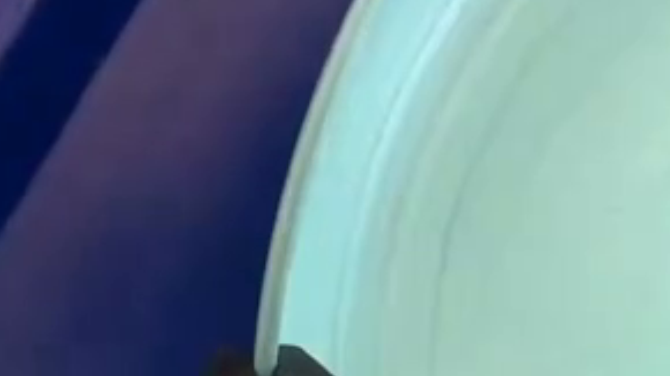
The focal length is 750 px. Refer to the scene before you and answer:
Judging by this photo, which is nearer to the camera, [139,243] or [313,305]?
[313,305]

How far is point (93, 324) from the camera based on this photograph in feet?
0.51

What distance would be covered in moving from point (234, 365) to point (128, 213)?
0.237 feet

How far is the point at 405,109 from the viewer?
0.13 meters

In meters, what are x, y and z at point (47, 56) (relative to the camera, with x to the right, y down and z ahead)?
(-0.062, -0.029, 0.155)

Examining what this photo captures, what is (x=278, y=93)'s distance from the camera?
0.17m

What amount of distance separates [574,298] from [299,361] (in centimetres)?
6.8

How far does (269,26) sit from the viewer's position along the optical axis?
0.17m

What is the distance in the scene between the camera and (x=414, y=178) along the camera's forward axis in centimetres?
13.2

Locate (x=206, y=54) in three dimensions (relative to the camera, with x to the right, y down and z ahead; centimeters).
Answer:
(-2.8, -2.9, 16.2)

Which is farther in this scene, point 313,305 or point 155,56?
point 155,56

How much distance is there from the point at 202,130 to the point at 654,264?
3.61 inches

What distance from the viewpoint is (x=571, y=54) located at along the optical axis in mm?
142

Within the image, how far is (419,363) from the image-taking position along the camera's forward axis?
136mm

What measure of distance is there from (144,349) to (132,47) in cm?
6.6

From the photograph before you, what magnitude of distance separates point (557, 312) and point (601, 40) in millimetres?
49

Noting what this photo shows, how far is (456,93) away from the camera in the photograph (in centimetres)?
13.3

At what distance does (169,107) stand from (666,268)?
102mm

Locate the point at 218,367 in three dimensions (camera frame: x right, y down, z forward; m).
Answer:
(-0.015, 0.023, 0.094)

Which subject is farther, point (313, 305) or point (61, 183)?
point (61, 183)

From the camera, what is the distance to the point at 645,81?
0.15m
